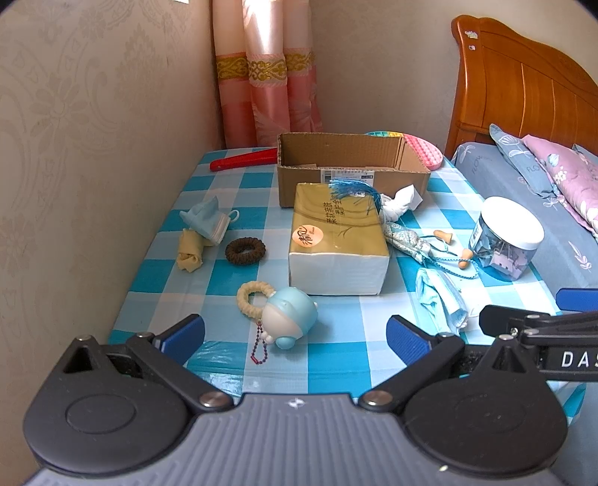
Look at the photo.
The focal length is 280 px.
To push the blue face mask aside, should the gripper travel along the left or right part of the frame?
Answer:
Right
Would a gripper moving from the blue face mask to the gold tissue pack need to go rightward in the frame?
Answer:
No
